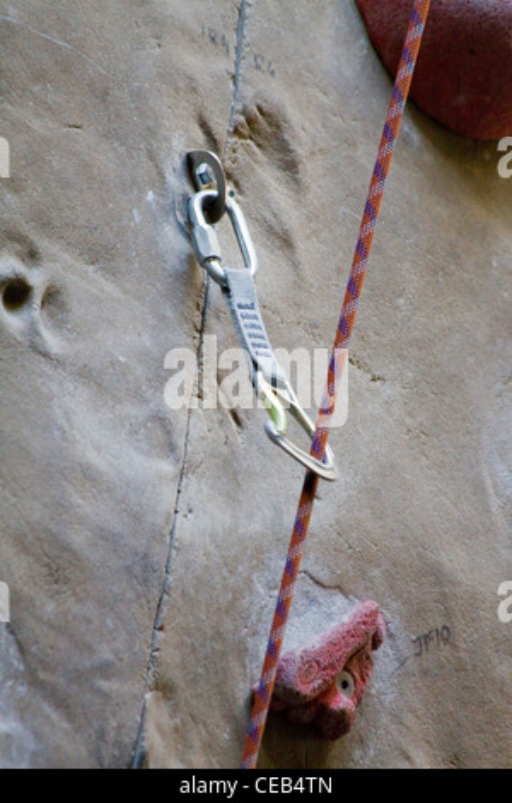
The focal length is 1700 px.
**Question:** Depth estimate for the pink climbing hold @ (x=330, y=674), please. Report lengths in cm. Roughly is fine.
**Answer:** 115 cm

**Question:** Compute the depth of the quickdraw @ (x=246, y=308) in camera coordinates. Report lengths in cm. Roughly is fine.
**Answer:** 117 cm

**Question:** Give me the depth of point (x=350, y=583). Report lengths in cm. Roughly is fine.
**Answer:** 123 cm

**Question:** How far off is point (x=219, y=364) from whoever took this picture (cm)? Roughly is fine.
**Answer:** 123 cm

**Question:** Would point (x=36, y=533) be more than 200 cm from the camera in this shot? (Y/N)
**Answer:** N

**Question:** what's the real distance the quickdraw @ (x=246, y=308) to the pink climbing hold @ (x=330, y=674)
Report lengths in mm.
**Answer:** 255 mm

